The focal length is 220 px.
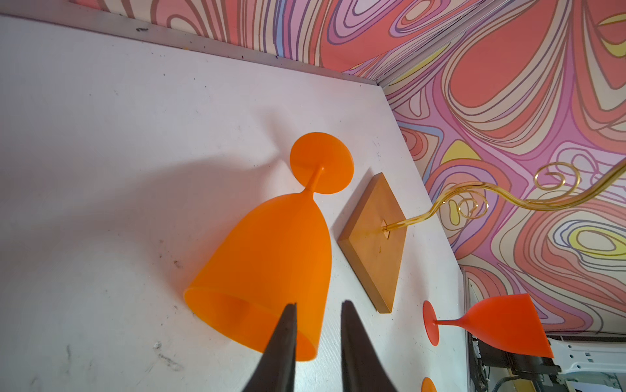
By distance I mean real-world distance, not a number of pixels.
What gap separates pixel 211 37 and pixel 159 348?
0.30 metres

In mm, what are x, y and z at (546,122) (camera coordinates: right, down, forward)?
(670, -189, 628)

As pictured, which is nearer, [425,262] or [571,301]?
[425,262]

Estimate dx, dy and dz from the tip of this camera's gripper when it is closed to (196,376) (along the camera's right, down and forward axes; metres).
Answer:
(-0.076, 0.059, 0.044)

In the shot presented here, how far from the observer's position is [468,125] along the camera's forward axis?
72.1 centimetres

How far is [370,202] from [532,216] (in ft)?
2.29

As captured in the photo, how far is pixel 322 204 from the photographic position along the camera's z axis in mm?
299

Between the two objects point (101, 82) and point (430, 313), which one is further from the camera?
point (430, 313)

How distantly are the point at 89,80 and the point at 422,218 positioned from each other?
0.38 metres

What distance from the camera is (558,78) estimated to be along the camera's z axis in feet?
1.95

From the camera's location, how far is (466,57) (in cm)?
68.0

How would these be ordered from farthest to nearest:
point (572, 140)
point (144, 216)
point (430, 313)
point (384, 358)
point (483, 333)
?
point (572, 140), point (430, 313), point (483, 333), point (384, 358), point (144, 216)

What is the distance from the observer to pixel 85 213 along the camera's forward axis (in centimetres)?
12.6

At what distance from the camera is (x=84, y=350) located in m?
0.11

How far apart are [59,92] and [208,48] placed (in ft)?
0.53

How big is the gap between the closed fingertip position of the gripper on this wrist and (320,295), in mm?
38

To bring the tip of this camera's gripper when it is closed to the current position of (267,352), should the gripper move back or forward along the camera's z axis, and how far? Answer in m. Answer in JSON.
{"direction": "back", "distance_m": 0.027}

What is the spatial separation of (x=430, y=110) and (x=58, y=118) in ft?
2.88

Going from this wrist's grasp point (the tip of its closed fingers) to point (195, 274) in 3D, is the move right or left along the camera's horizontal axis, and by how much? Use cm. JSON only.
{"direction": "left", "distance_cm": 8.6}

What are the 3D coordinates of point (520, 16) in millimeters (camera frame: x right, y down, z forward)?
(570, -454, 602)

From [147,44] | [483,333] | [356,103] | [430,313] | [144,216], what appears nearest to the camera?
[144,216]

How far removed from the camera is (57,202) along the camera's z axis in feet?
0.39

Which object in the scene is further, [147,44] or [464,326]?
[464,326]

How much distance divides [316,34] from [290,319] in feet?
1.38

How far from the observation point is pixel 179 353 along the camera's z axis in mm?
137

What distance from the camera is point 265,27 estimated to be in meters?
0.30

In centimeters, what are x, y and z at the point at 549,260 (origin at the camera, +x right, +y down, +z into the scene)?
(76.1, 20.5, 70.5)
